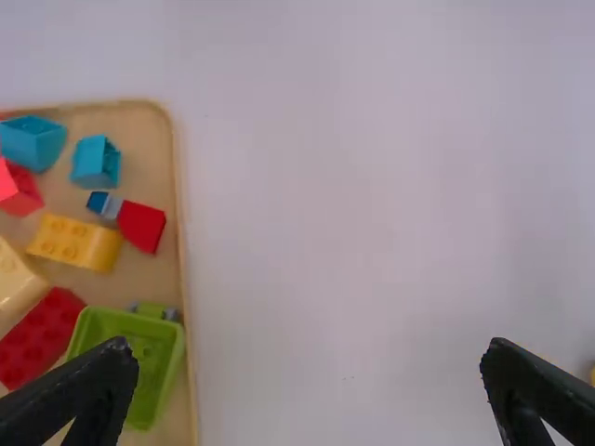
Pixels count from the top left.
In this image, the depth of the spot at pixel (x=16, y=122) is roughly 28.2 centimetres.
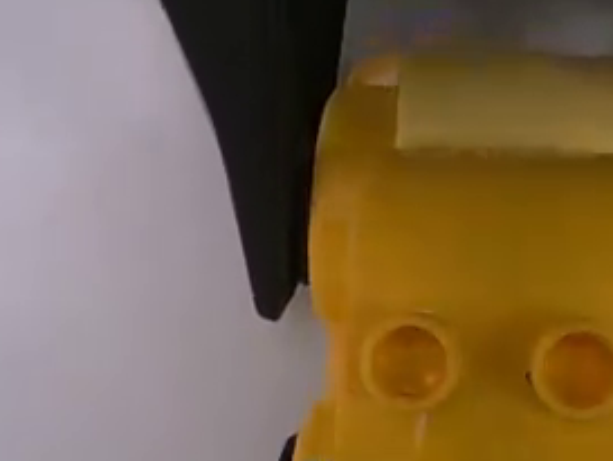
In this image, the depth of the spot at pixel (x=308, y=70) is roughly 11.9 centimetres.
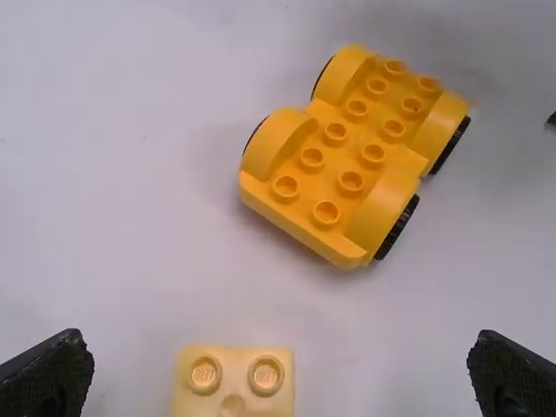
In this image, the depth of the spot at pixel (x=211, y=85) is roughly 18.8 centimetres.
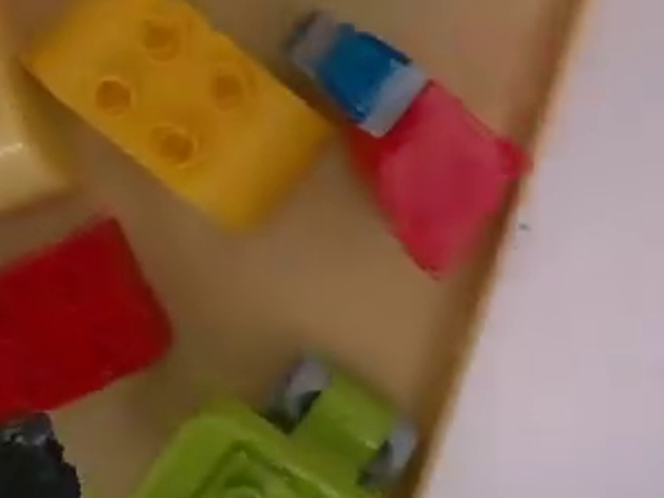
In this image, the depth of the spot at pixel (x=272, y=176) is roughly 20.0 centimetres.
